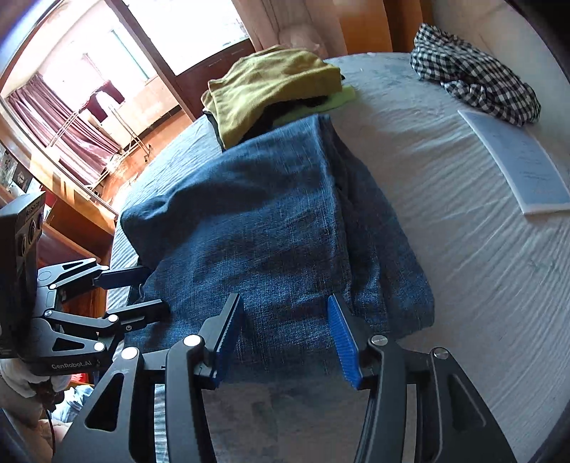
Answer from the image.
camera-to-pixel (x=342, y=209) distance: 13.6 cm
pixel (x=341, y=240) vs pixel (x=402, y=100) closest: Pixel (x=341, y=240)
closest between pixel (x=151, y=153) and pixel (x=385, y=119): Pixel (x=385, y=119)
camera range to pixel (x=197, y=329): 13.0 cm
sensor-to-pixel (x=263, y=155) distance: 16.6 cm
